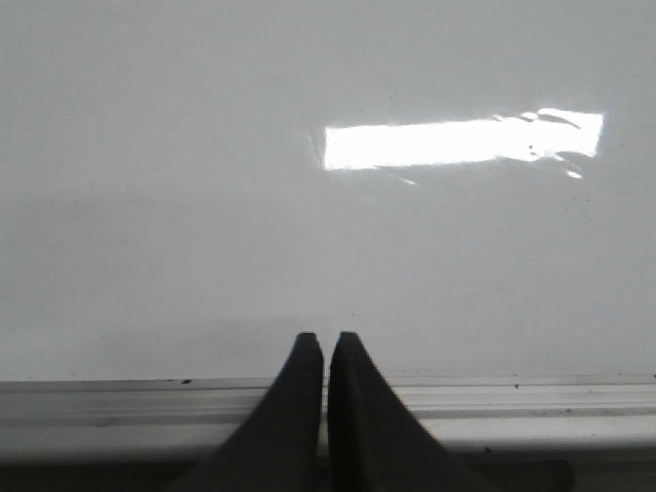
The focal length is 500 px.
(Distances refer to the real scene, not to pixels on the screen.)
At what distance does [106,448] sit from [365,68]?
157 millimetres

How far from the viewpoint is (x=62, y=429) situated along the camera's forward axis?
137mm

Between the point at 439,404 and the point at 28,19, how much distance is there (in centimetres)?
20.9

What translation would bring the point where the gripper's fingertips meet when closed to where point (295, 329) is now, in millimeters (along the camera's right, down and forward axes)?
(-12, 6, 72)

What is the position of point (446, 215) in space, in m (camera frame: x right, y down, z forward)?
(0.046, -0.004, 0.197)

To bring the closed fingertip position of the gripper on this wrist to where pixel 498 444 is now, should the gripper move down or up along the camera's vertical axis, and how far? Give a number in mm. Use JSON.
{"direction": "down", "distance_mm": 26}

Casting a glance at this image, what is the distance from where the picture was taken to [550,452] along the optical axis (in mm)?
137

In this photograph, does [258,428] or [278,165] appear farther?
[278,165]

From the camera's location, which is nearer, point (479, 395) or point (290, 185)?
point (479, 395)

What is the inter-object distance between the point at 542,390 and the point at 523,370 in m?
0.036

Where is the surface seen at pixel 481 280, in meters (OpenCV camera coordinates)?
(0.058, 0.021, 0.193)

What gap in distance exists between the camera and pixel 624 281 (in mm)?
195

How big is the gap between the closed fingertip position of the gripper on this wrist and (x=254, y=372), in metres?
0.076

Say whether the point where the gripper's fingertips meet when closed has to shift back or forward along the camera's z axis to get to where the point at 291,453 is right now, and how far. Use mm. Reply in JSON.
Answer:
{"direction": "back", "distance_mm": 48}

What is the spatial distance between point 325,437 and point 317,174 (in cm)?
11.5

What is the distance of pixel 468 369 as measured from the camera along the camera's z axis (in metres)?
0.185

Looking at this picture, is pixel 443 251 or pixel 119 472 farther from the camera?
pixel 443 251

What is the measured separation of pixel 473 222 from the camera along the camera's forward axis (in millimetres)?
197

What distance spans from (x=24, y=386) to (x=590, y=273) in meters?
0.207

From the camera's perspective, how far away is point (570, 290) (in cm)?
19.5

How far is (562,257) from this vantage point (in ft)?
0.643

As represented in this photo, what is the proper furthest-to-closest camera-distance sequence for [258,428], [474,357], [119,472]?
[474,357] → [119,472] → [258,428]

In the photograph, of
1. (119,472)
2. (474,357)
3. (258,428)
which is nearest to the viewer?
(258,428)

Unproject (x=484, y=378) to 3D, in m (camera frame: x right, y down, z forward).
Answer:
(0.049, 0.048, 0.160)

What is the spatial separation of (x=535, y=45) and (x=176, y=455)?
0.198m

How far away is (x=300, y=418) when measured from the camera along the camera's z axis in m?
0.078

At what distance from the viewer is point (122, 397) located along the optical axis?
0.488 ft
